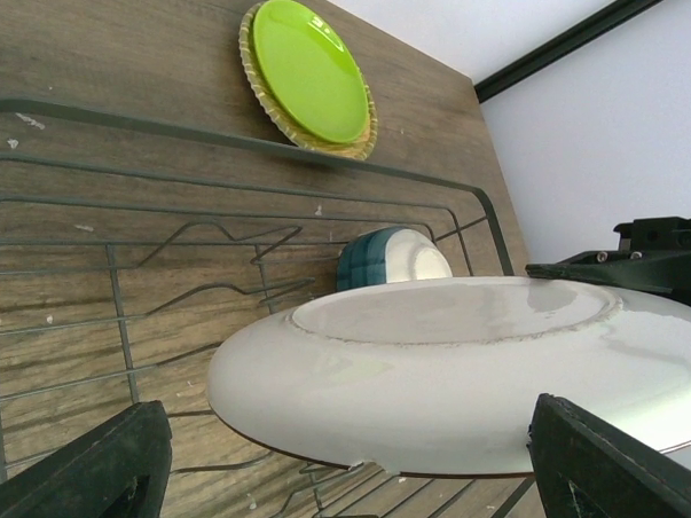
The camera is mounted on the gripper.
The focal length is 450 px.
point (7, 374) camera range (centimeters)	22
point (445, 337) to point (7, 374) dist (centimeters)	22
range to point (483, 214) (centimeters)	70
